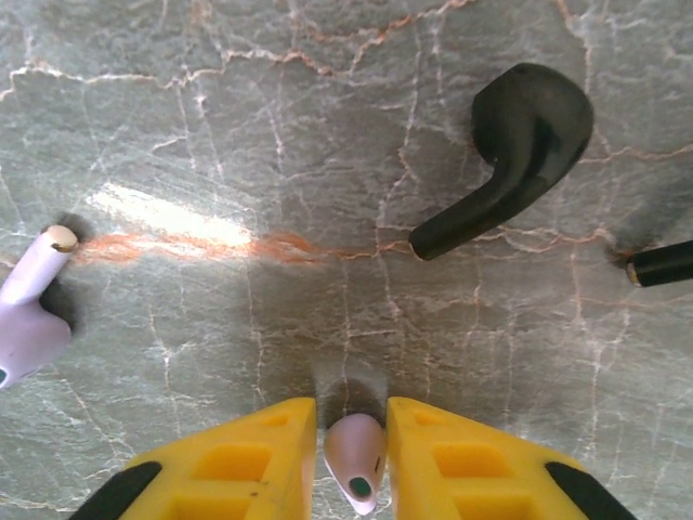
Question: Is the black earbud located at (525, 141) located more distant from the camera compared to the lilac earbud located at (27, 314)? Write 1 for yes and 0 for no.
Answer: 0

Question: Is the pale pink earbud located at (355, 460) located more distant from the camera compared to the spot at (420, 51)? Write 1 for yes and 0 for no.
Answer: 1

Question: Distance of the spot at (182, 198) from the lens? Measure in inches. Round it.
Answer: about 3 inches

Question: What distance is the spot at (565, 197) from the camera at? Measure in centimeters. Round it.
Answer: about 7 centimeters

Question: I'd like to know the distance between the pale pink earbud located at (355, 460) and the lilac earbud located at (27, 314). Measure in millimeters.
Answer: about 70 millimeters

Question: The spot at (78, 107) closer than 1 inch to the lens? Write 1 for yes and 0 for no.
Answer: 0

